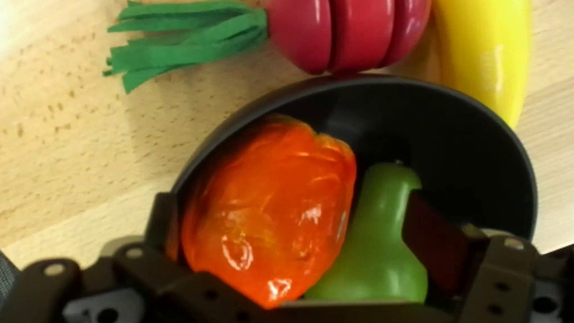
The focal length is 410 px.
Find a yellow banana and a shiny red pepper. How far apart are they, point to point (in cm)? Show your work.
Yellow banana: pixel (488, 53), depth ≈ 16.7 cm
Shiny red pepper: pixel (268, 210), depth ≈ 16.3 cm
Offset across the image ≈ 10.9 cm
Depth offset = 16.7 - 16.3 = 0.4 cm
Straight-line distance = sqrt(offset across the image^2 + depth offset^2) = sqrt(10.9^2 + 0.4^2) = 10.9 cm
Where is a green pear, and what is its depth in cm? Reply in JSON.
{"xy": [383, 239], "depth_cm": 19.4}
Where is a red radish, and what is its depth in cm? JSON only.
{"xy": [364, 30], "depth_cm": 15.2}
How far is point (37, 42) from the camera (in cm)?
19.6
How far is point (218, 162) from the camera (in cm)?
17.1
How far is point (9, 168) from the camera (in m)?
0.22
